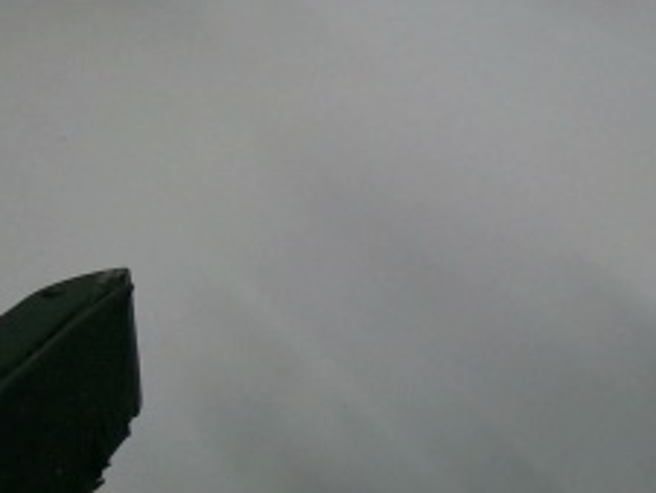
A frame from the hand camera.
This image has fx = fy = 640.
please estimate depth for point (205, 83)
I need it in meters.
0.207 meters
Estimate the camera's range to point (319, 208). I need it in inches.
6.8 inches
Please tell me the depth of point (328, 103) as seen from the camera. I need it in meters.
0.197 meters
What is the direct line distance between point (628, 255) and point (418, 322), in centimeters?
5.7 centimeters
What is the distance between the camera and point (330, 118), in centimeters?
19.3 centimeters
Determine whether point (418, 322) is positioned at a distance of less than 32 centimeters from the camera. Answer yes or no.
yes
